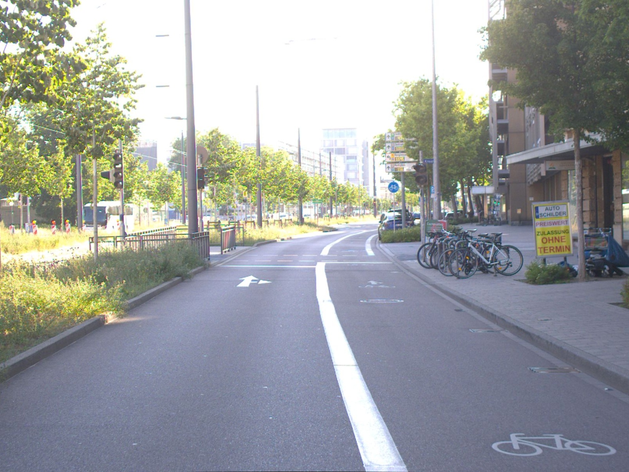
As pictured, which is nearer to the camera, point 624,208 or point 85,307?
point 85,307

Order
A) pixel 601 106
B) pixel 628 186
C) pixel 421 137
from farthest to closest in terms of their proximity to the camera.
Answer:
pixel 421 137
pixel 628 186
pixel 601 106

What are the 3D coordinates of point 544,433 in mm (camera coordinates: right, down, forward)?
(1670, 1420, 9804)

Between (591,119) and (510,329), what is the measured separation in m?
9.43

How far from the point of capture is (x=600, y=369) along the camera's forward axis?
13257 millimetres

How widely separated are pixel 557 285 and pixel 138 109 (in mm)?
10111

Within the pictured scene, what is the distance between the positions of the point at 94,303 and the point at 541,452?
10.5m

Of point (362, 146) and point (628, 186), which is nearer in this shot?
point (628, 186)

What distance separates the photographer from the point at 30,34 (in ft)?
63.0

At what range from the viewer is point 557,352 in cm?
1554

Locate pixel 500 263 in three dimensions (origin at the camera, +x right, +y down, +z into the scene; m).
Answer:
(4.20, 0.62, 30.46)

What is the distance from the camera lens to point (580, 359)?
14265 mm

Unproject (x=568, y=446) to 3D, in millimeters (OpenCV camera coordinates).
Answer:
(1714, 1411, 9130)

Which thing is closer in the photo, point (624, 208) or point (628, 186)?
point (628, 186)

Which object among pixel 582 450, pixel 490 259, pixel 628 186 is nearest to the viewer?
pixel 582 450

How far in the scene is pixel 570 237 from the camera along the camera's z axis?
31397 mm

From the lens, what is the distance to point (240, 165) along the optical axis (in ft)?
202

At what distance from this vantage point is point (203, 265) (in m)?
35.4

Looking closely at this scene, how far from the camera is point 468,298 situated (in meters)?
24.5

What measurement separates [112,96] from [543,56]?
9228mm

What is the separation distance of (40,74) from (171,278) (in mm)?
9127

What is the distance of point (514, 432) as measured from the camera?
9.70 m

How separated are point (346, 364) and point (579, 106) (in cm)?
1444
